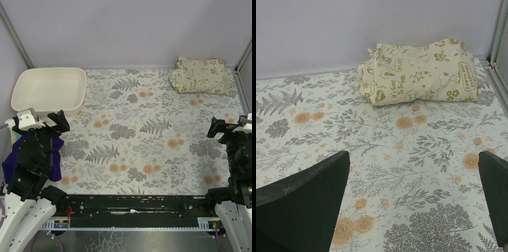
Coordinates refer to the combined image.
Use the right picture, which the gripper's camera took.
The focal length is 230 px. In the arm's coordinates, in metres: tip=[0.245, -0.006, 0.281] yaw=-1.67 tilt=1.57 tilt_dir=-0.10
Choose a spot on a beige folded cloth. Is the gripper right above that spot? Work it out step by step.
Beige folded cloth: pixel (421, 71)
Going straight down, the gripper lands at: (424, 250)
Gap right in the image ≈ 0.003 m
Gap up in the image ≈ 0.376 m
Image right, in the arm's axes = (cos(yaw), sin(yaw)) = (cos(-1.67), sin(-1.67)) = (-0.099, -0.995)
Image up, in the arm's axes = (-sin(yaw), cos(yaw)) = (0.995, -0.099)
Move = gap right · image right + gap up · image up = 0.003 · (-0.099, -0.995) + 0.376 · (0.995, -0.099) = (0.374, -0.040) m
Goal = tip + move = (0.245, -0.006) + (0.374, -0.040) = (0.619, -0.046) m
Distance to move = √(0.374² + (-0.040)²) = 0.376 m
Lined up (within 0.02 m)? 0.376 ≥ 0.02, so no
